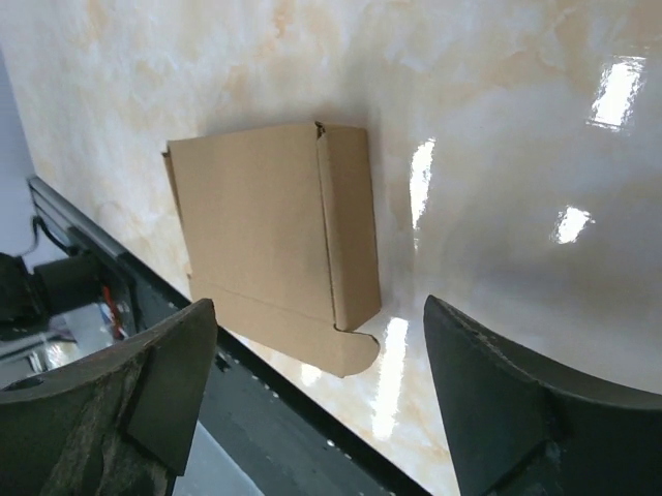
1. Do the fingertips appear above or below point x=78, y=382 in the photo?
Above.
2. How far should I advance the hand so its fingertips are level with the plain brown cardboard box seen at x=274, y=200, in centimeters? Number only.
5.0
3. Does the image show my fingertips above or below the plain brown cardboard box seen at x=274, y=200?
Below.
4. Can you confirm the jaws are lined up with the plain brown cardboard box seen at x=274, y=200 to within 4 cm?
Yes.
